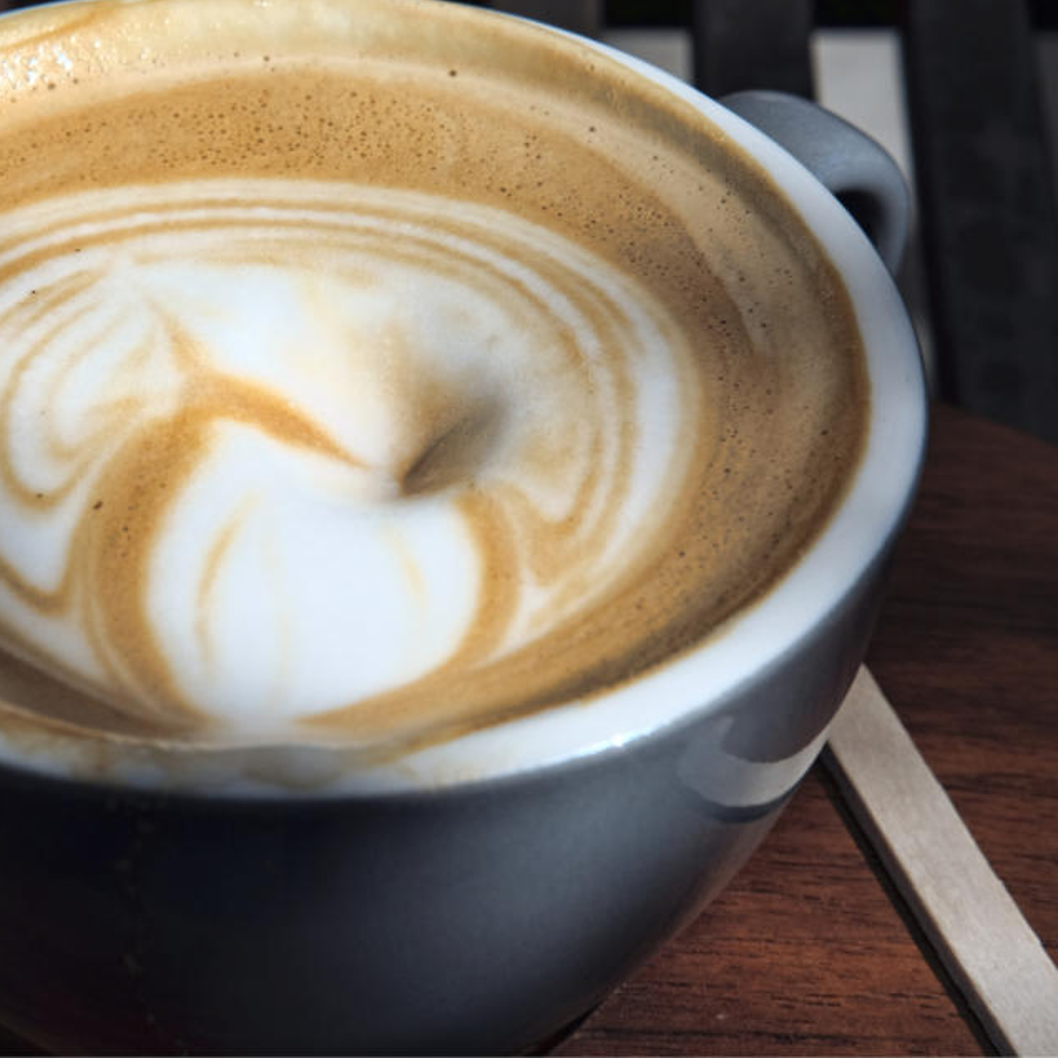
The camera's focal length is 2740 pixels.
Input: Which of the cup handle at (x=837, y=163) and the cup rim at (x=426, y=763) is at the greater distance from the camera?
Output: the cup handle
